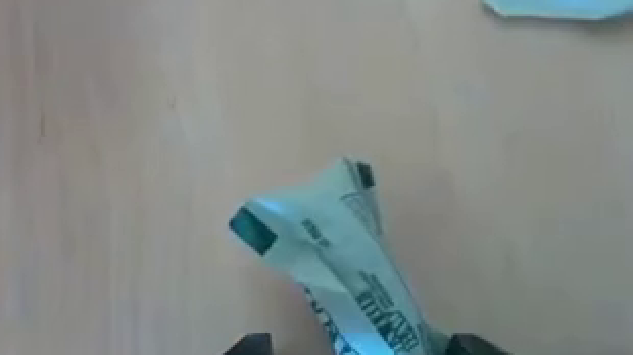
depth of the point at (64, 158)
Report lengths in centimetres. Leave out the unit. 12.3
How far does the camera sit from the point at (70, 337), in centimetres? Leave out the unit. 11.1
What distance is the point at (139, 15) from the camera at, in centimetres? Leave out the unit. 13.3
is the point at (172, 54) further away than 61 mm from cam yes
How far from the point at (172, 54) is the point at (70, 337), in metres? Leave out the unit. 0.057
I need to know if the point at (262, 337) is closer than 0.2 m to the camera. yes
